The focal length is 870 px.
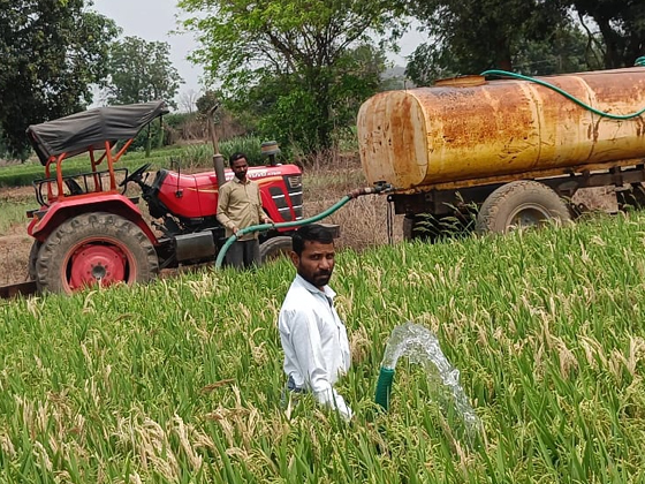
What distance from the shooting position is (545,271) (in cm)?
630

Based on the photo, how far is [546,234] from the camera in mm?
8137

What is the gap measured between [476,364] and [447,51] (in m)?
26.1

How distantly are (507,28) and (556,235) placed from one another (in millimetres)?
18831

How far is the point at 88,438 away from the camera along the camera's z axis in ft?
12.5

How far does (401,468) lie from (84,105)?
32087mm

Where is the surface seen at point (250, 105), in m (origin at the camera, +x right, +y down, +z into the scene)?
(-2.38, -4.52, 28.92)

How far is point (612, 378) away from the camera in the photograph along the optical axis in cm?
356

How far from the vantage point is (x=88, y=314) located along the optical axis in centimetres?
734

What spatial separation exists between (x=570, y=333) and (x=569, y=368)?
66cm

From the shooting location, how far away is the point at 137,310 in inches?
290

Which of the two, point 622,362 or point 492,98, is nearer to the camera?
point 622,362

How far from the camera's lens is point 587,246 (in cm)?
724

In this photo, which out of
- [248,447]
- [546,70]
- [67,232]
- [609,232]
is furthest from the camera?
[546,70]

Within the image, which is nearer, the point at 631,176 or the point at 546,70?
the point at 631,176

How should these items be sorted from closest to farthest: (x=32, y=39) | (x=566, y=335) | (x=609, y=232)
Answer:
(x=566, y=335) < (x=609, y=232) < (x=32, y=39)

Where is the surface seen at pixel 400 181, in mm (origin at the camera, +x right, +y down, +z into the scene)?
(860, -668, 9617)

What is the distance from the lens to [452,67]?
30130mm

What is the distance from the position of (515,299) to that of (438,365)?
6.86 ft

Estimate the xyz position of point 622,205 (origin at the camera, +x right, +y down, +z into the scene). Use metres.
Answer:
(3.63, -0.44, 10.47)

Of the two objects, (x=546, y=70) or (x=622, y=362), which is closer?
(x=622, y=362)

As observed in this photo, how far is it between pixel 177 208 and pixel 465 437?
24.7 feet

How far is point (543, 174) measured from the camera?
9762 millimetres
